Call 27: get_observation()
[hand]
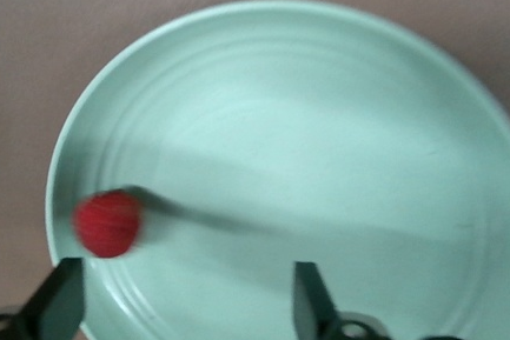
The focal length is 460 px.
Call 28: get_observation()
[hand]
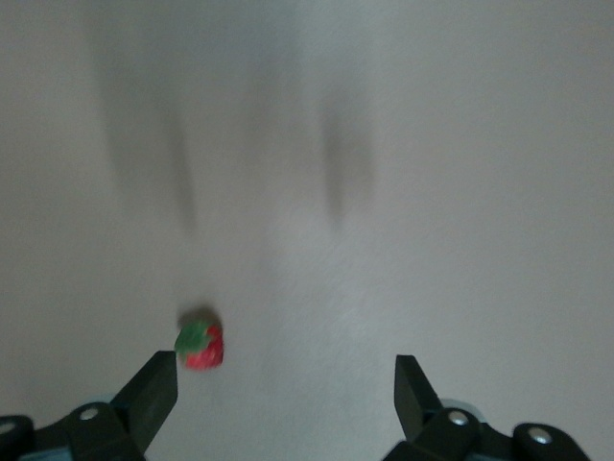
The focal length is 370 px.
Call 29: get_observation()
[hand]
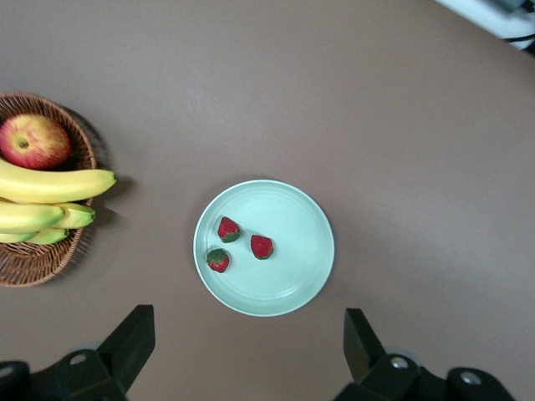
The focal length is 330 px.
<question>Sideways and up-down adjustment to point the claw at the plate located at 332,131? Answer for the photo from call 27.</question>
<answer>5.8 cm right; 5.6 cm up.</answer>
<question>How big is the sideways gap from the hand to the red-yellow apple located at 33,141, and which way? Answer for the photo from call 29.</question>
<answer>28.5 cm left.</answer>
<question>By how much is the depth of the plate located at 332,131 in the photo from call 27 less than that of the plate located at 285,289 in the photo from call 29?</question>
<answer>29.2 cm.</answer>
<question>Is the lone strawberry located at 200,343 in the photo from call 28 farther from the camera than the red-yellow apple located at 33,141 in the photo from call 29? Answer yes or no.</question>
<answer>No.</answer>
